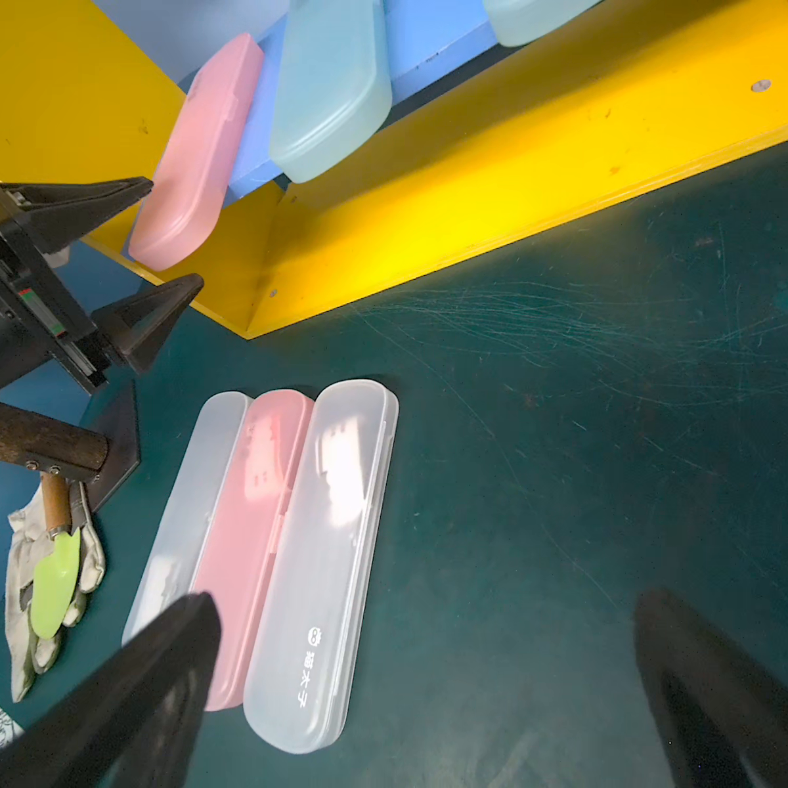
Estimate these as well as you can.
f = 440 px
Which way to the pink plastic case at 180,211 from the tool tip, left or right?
Left
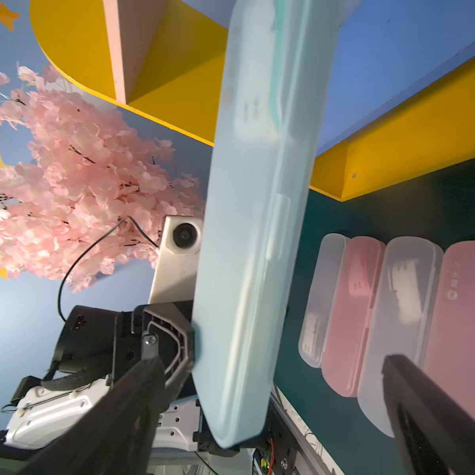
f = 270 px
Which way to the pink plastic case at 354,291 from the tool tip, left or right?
Right
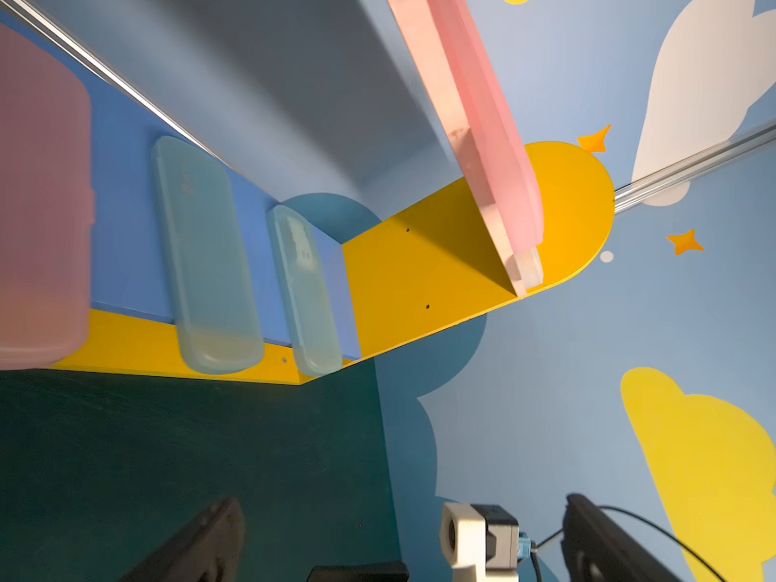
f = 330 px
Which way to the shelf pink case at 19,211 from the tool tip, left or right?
Left
